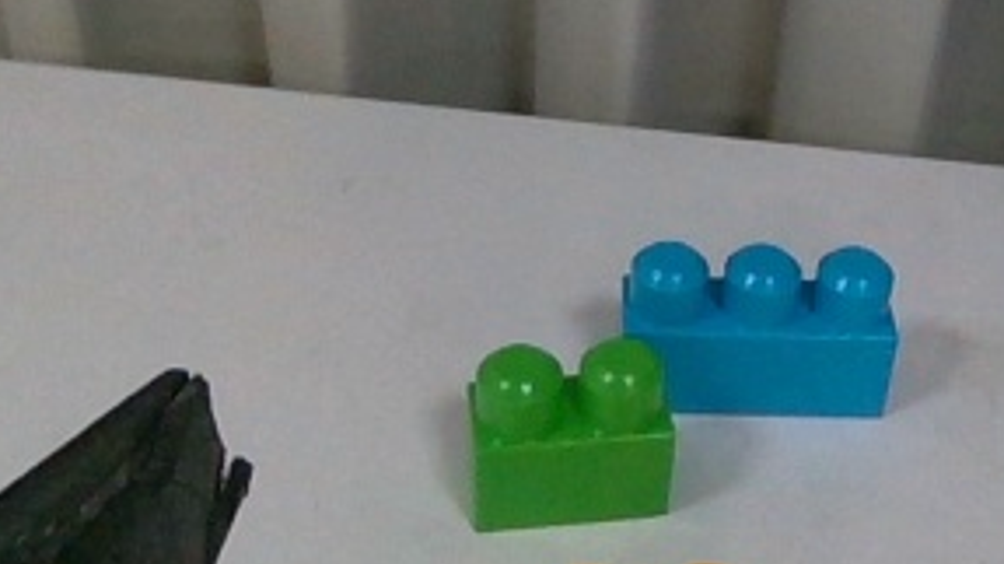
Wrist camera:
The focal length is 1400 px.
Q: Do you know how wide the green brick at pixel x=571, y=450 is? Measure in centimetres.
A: approximately 6 centimetres
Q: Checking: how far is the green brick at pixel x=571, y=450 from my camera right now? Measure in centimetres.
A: approximately 44 centimetres
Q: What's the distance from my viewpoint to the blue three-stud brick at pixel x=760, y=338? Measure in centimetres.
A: approximately 48 centimetres
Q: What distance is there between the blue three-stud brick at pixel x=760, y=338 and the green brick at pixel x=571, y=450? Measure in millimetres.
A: approximately 83 millimetres
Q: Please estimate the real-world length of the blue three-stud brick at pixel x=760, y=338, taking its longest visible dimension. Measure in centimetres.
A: approximately 9 centimetres
